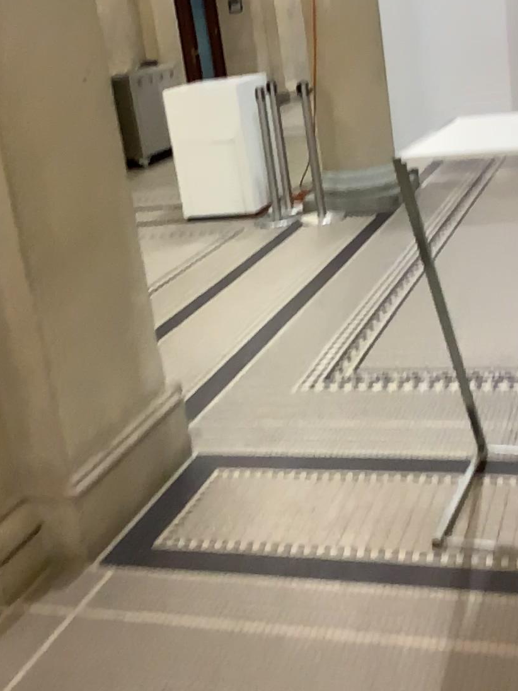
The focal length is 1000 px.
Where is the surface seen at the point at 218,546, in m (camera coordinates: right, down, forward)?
(-0.11, 0.58, 3.01)

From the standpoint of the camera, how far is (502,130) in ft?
8.73

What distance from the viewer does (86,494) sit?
3066mm

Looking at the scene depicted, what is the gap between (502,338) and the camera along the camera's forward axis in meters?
4.23

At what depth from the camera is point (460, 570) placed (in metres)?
2.69

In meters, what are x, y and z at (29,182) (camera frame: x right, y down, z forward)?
(-0.65, -0.46, 2.84)

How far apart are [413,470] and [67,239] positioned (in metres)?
1.31

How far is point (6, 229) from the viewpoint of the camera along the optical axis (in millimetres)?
2765

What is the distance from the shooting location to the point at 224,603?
2.72 meters

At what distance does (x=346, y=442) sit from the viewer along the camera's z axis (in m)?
3.54

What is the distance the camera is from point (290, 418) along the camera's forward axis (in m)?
3.81

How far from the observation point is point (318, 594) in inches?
106

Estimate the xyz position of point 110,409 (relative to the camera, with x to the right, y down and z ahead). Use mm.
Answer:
(-463, 197, 3190)

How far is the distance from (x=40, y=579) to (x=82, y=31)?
64.6 inches

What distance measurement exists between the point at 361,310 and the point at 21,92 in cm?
242
